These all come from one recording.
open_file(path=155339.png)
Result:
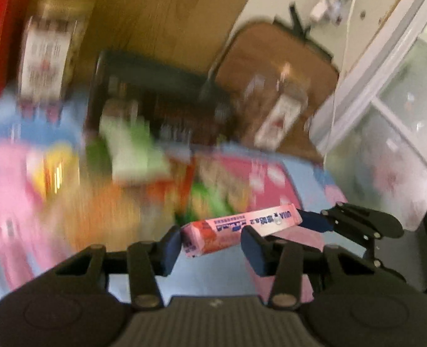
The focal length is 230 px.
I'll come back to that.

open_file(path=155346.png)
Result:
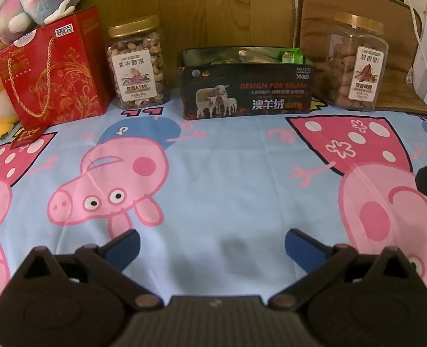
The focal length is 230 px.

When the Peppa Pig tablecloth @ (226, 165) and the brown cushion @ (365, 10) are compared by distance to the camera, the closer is the Peppa Pig tablecloth.
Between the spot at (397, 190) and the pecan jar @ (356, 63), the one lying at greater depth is the pecan jar @ (356, 63).
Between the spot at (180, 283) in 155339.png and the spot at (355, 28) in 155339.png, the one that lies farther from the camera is the spot at (355, 28) in 155339.png.
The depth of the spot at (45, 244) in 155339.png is 14.5cm.
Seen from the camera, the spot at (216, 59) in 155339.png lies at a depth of 44.0cm.
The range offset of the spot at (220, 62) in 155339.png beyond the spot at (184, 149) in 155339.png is 11.1cm.
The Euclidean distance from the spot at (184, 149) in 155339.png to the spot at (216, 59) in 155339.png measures 23.4cm.
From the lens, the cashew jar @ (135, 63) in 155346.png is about 31.9cm away.
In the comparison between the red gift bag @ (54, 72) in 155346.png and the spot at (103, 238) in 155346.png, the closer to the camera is the spot at (103, 238) in 155346.png.
